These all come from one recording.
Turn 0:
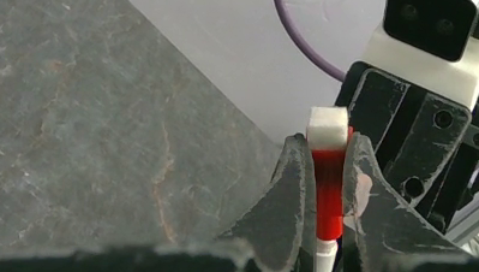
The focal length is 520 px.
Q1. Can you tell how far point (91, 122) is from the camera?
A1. 0.526 m

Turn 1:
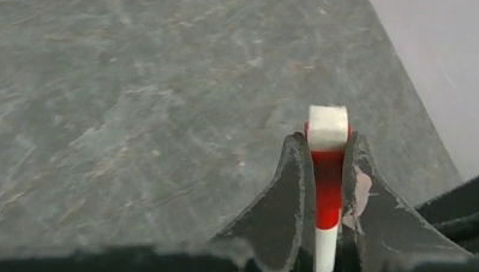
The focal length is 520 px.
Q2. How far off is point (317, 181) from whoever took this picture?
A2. 0.108 m

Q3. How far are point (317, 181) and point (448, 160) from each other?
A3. 0.657 m

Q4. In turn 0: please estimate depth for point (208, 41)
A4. 0.796 m

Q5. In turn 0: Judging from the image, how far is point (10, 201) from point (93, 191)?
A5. 0.072 m

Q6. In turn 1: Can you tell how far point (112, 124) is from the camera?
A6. 0.371 m

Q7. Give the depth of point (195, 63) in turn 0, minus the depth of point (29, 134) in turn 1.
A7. 0.478 m

